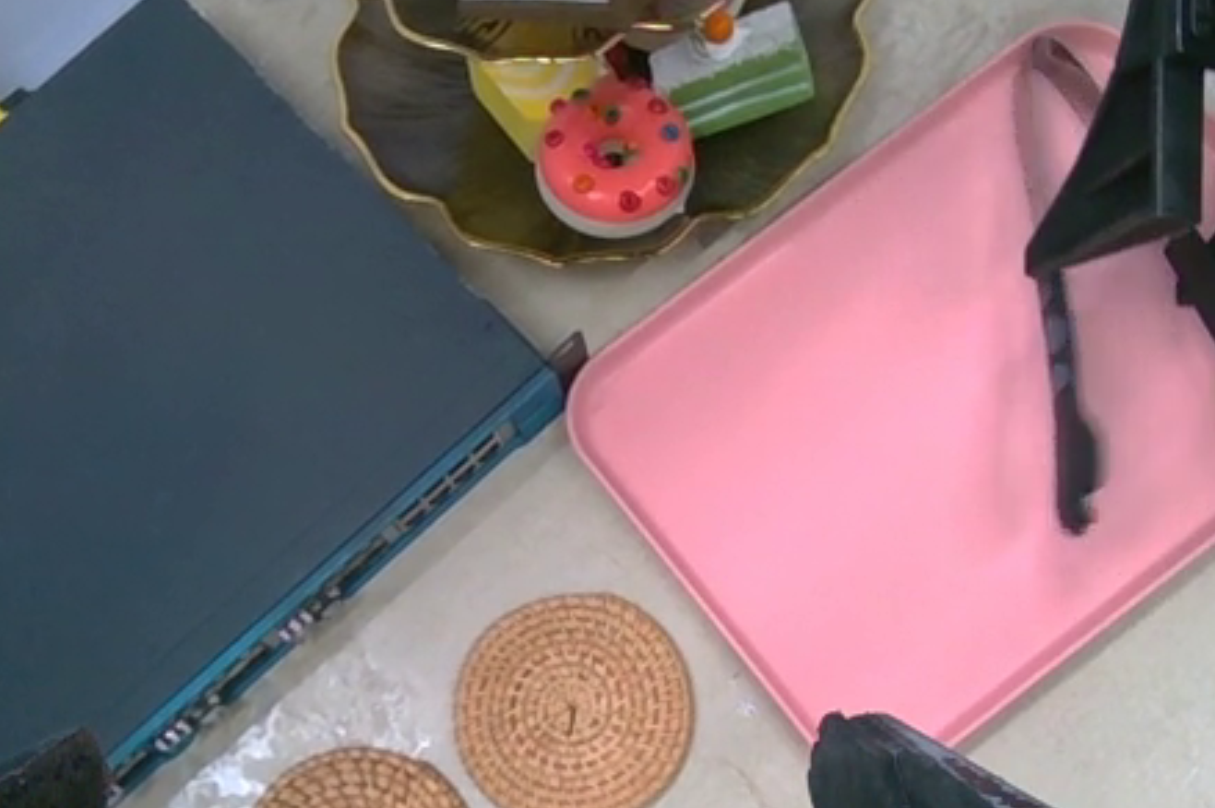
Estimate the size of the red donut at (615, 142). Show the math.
Actual span ≈ 7.0 cm
Edges: (615, 78), (615, 236)
Apparent span = 236 - 78 = 158 px
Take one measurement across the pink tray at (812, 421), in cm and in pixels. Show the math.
Actual span ≈ 24.6 cm
Edges: (703, 606), (1162, 258)
Apparent span = √((1162 - 703)² + (606 - 258)²) = 576 px
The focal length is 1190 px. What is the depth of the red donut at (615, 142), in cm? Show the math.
Distance from the camera = focal length · actual span / apparent span = 1190 · 7.0 / 158 = 52.7 cm
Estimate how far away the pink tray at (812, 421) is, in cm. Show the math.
Distance from the camera = focal length · actual span / apparent span = 1190 · 24.6 / 576 = 50.8 cm
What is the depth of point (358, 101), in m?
0.547
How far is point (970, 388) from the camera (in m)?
0.502
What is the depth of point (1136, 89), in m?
0.407
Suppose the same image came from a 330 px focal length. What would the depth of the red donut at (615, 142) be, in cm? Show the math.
Distance from the camera = focal length · actual span / apparent span = 330 · 7.0 / 158 = 14.6 cm
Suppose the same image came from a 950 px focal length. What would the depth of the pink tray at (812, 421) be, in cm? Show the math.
Distance from the camera = focal length · actual span / apparent span = 950 · 24.6 / 576 = 40.6 cm
